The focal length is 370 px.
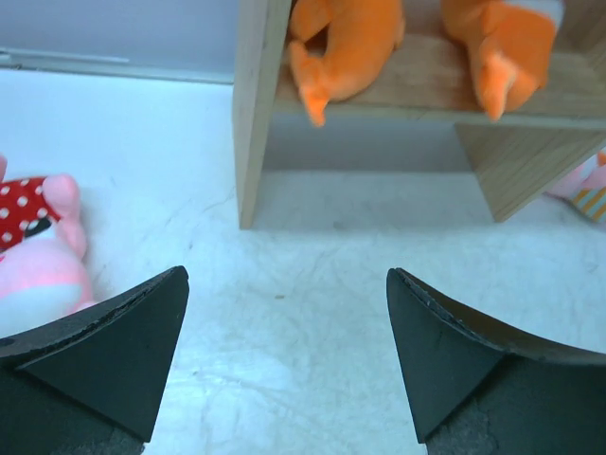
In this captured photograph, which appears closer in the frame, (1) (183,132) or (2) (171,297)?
(2) (171,297)

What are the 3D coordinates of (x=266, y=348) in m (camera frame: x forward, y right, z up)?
(0.409, -0.038, -0.128)

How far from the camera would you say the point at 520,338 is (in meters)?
0.078

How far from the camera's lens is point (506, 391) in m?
0.063

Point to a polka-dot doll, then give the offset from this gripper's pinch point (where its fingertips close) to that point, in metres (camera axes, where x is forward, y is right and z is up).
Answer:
(38, 238), offset (0.188, -0.236, 0.011)

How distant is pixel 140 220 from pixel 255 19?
0.277m

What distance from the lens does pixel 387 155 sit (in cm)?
58.4

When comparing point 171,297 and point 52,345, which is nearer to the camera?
point 52,345

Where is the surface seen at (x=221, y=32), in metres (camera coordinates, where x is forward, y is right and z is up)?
(0.551, -0.119, 0.297)

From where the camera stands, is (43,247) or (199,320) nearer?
(43,247)

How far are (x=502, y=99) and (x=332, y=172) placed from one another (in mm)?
291

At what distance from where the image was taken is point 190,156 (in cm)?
51.0

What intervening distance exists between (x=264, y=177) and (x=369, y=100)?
0.771 ft

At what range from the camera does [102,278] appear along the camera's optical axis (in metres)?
0.409

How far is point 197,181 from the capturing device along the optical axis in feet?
1.617

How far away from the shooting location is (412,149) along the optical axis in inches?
23.69

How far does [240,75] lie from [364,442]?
411mm

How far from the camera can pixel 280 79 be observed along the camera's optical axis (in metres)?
0.294
